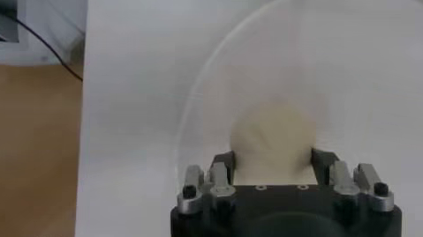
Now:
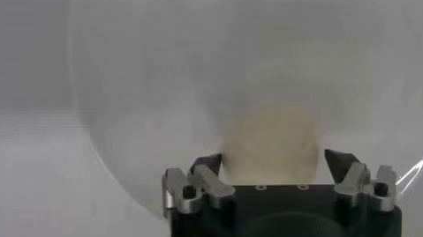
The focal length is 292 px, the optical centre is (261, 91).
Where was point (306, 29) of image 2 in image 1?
[364, 132]
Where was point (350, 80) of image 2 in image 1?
[399, 177]
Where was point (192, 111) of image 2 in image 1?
hidden
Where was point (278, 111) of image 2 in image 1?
hidden
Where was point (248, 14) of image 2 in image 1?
[317, 119]
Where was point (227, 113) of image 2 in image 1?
hidden
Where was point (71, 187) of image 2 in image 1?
out of view
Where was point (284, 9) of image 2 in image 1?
[347, 115]
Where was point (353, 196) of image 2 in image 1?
on the gripper
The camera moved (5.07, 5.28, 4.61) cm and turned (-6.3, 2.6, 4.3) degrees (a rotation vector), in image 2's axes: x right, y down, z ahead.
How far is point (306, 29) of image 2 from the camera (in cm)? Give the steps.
Match in image 1: (364, 132)
Lens distortion: small
Corrected for the turn = (364, 132) rotated by (6.3, -2.6, -4.3) degrees = (350, 92)
Parallax in y = 92 - 29 = 63 px
Pixels from centre = 92 - 91 = 1 px
Depth = (focal length * move down - pixels from centre * move ahead) / parallax = (292 * 5.28 - 1 * 4.61) / 63 = (1541.76 - 4.61) / 63 = 1537.15 / 63 = 24.4 cm
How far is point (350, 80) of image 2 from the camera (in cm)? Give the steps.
Match in image 1: (399, 177)
Lens distortion: small
Corrected for the turn = (399, 177) rotated by (6.3, -2.6, -4.3) degrees = (385, 132)
Parallax in y = 132 - 80 = 52 px
Pixels from centre = 132 - 91 = 41 px
Depth = (focal length * move down - pixels from centre * move ahead) / parallax = (292 * 5.28 - 41 * 4.61) / 52 = (1541.76 - 189.01) / 52 = 1352.75 / 52 = 26.0 cm
